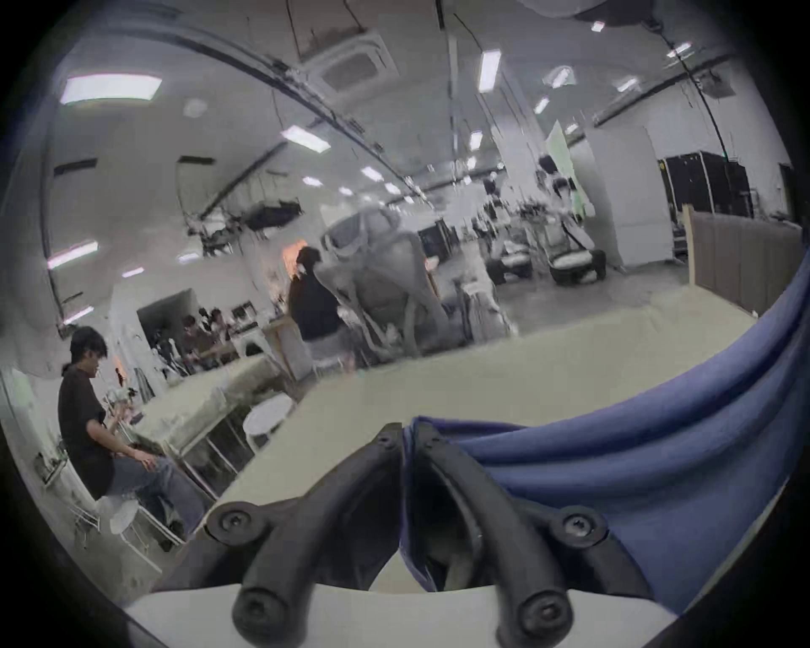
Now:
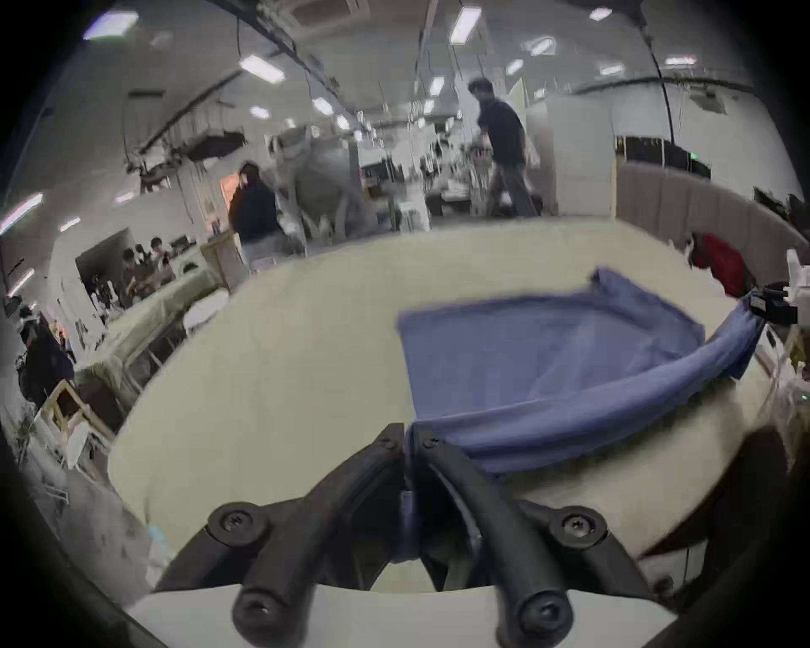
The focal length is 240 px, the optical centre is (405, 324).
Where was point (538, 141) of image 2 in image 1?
[589, 188]
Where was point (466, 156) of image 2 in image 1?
[522, 216]
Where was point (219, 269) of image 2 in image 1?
[282, 353]
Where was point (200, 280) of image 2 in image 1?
[262, 369]
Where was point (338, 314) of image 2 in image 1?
hidden
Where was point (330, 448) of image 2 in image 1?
out of view
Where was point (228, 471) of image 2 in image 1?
out of view
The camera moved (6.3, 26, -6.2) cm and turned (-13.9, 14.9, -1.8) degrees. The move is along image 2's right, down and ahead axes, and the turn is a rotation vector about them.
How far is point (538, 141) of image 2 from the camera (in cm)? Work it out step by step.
Match in image 1: (589, 188)
Lens distortion: too large to triangulate
Depth by eye ≈ 234.1 cm
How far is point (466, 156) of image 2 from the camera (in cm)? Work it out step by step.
Match in image 1: (522, 216)
Lens distortion: too large to triangulate
Depth by eye ≈ 291.7 cm
